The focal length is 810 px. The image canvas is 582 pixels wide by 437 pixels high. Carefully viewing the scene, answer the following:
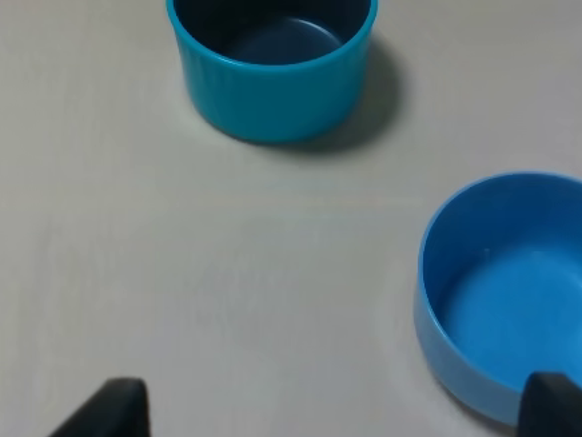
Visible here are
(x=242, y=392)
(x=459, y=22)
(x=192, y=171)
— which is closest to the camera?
(x=242, y=392)

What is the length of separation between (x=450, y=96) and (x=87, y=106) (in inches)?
8.19

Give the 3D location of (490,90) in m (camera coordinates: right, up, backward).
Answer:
(0.117, 0.075, -0.474)

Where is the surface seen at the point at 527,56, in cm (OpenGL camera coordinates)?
(14.2, 9.7, -48.9)

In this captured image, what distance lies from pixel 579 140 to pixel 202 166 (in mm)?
211

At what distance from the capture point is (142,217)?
42.2 centimetres

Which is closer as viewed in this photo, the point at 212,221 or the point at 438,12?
the point at 212,221

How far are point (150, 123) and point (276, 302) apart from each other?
13.3cm

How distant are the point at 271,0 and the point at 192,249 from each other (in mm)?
169

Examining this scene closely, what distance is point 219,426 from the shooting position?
361 millimetres

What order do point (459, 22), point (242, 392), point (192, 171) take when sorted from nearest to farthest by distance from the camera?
1. point (242, 392)
2. point (192, 171)
3. point (459, 22)

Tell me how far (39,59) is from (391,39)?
210 mm

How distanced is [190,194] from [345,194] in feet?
0.27

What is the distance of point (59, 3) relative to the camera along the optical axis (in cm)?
50.8

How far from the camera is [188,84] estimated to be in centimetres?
44.8

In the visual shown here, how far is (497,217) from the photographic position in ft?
1.29

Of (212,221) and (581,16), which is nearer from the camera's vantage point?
(212,221)

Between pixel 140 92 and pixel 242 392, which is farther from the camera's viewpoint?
pixel 140 92

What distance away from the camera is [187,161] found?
0.44 metres

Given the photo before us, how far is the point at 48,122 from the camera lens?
45.7 centimetres

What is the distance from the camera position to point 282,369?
1.235 ft

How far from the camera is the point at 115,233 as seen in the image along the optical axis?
1.368 ft

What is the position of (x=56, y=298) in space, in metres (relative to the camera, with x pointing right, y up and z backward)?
(-0.113, -0.039, -0.396)
